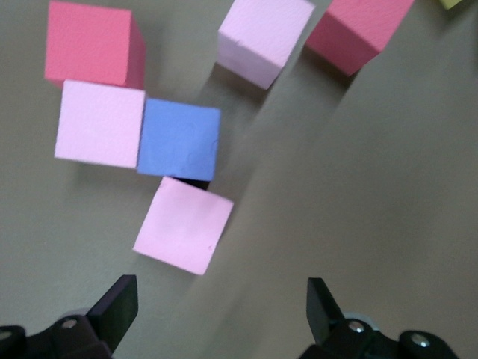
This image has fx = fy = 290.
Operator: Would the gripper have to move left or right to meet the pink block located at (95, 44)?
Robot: That's left.
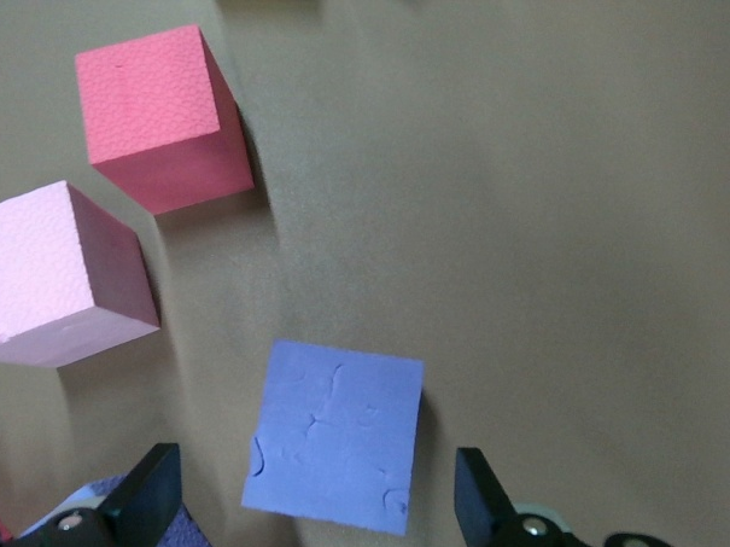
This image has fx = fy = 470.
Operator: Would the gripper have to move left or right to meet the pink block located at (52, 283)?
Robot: That's left.
